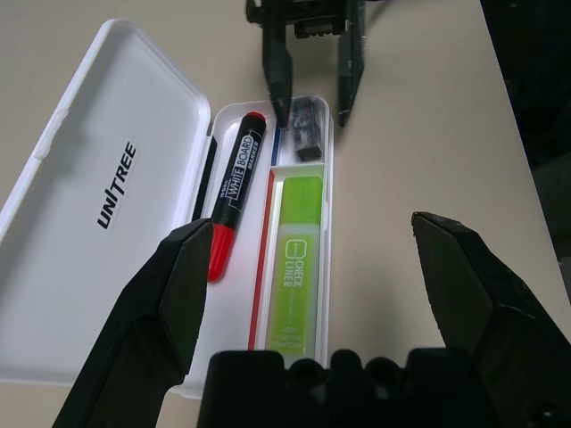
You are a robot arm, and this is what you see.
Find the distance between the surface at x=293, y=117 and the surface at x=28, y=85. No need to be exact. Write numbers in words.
twenty-nine centimetres
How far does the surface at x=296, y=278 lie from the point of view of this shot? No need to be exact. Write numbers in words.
nineteen centimetres
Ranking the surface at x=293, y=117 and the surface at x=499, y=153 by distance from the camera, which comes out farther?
the surface at x=293, y=117
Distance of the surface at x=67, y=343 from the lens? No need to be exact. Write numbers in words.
fifteen centimetres
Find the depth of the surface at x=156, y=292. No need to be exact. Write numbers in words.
eight centimetres
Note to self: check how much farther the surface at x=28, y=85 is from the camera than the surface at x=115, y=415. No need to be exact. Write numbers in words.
twenty-nine centimetres
